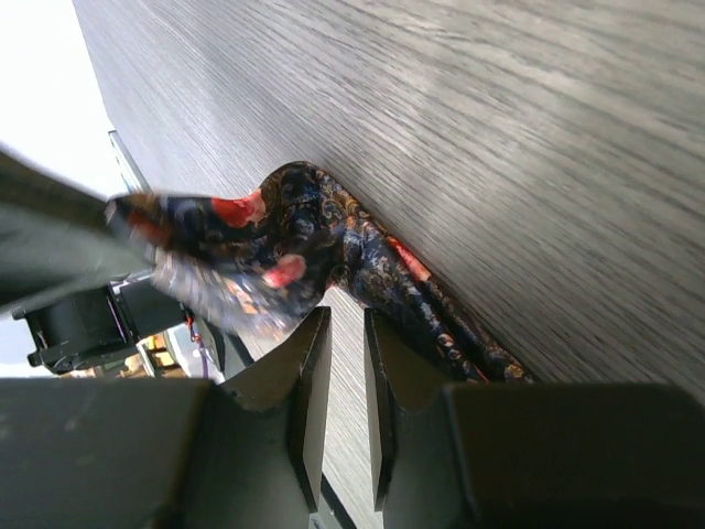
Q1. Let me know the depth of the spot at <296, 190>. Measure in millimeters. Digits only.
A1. 145

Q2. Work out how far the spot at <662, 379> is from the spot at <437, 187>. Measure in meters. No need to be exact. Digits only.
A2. 0.06

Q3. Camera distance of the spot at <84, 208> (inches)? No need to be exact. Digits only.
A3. 5

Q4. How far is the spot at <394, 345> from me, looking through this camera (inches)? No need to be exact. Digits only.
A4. 4

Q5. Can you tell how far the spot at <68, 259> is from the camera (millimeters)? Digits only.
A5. 137

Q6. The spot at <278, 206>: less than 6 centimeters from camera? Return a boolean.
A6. False

